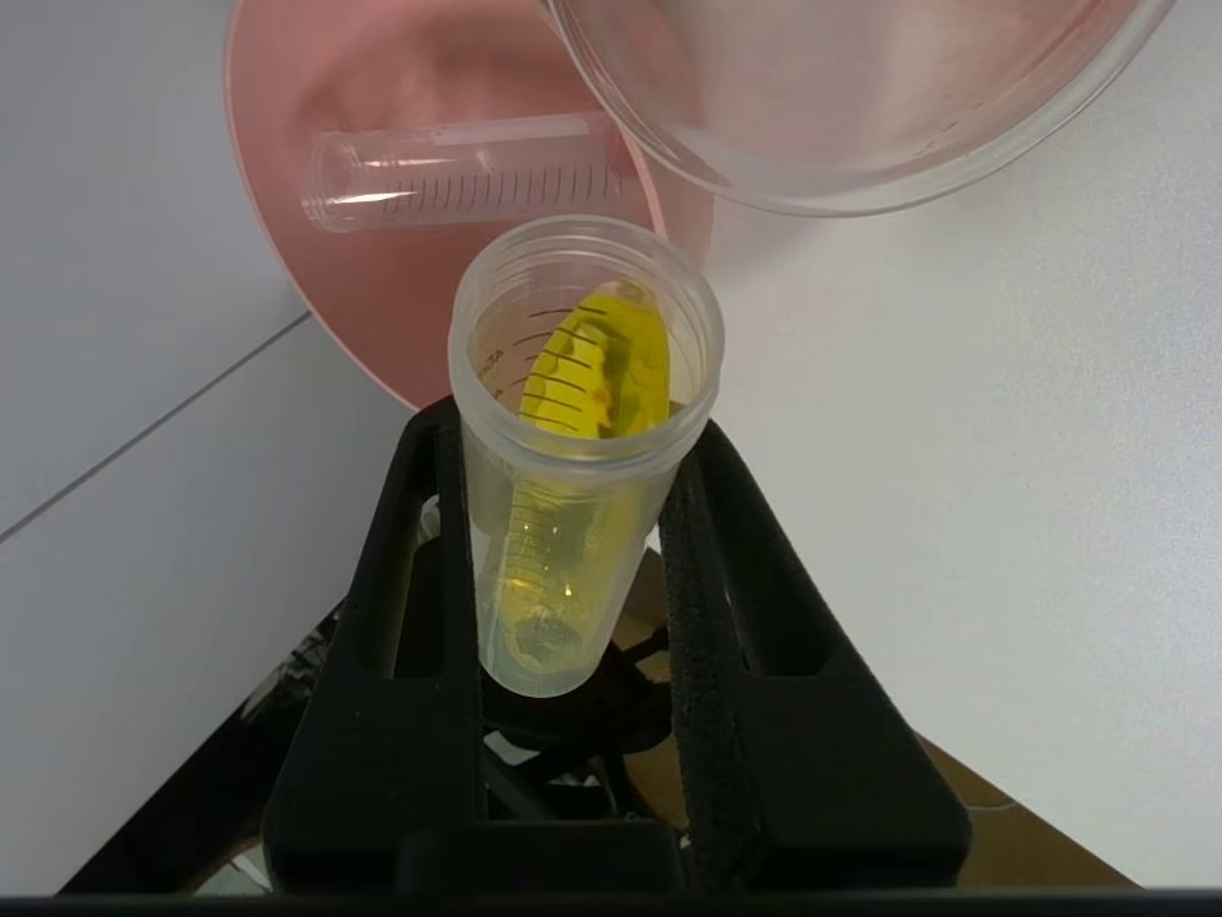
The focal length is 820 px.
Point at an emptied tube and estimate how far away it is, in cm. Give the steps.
Location: (465, 173)
Endpoints: (473, 123), (476, 223)
Size in the image = sqrt((476 - 473)^2 + (223 - 123)^2) = 100 px
True size ≈ 3.0 cm
Depth = focal length * true size / size in the image = 820 * 3.0 / 100 = 24.6 cm
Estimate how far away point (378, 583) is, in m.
0.09
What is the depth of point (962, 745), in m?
0.34
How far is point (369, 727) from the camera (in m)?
0.07
